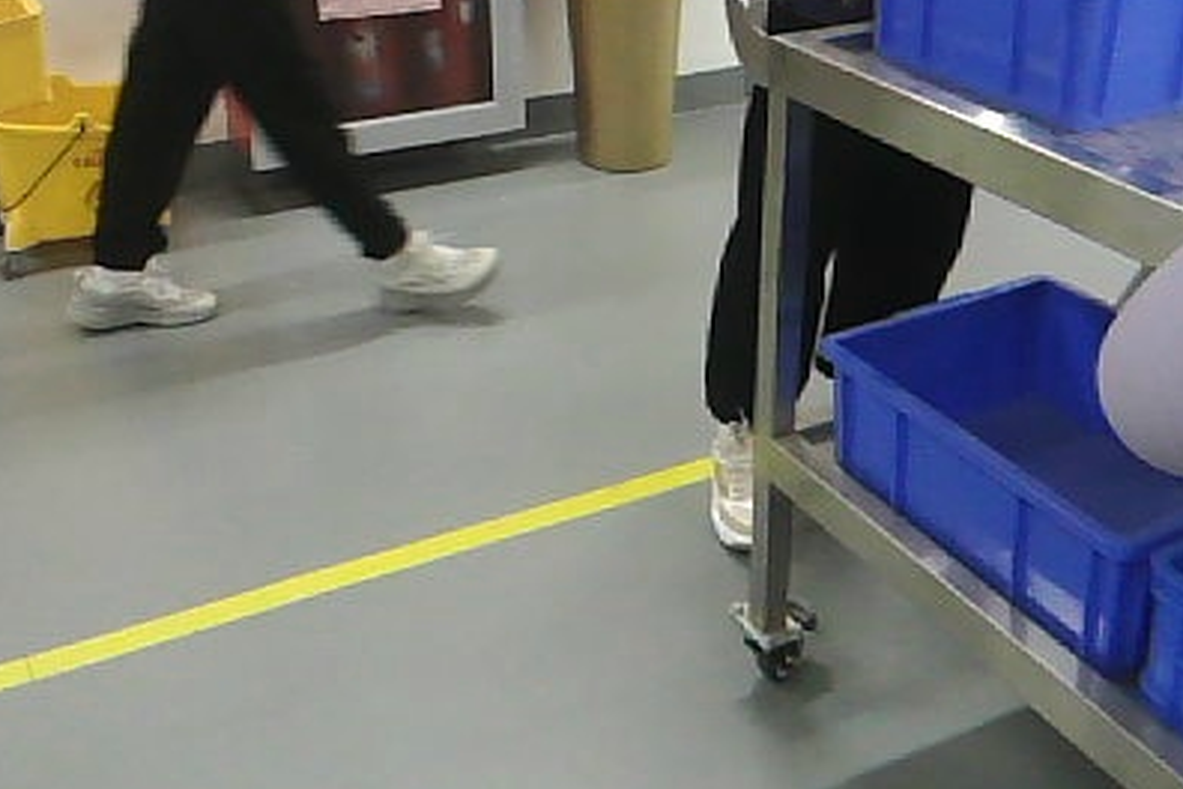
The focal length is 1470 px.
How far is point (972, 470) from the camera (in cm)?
151.0
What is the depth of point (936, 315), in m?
1.776
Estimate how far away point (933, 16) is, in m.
1.502
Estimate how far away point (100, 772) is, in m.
1.869
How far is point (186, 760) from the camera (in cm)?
184.9
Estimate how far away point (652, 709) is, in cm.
192.4
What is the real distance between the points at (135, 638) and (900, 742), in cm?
108.0
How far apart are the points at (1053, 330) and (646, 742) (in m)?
0.728
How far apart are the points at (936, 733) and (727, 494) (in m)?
0.510
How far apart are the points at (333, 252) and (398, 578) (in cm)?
89.0
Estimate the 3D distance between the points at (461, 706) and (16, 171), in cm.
179.7
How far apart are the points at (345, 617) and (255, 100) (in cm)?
108.2
